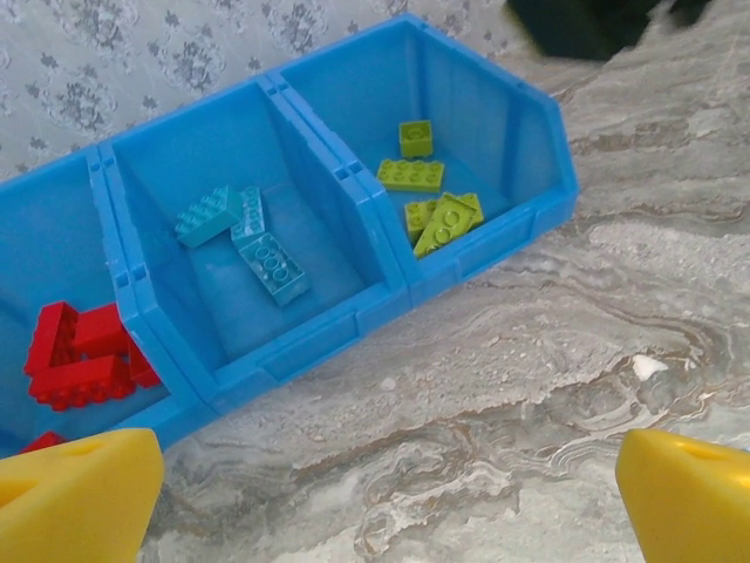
How much is the width of the light blue brick at pixel column 279, row 275? Reply in plain English. -> Approximately 0.030 meters.
How much distance separates the camera from the blue lego at pixel column 251, row 225? Reply in plain English. -> Maybe 0.417 meters.
How far off is the red lego at pixel column 50, row 348 from whoever took this picture? Reply in plain English. -> Around 0.355 meters.
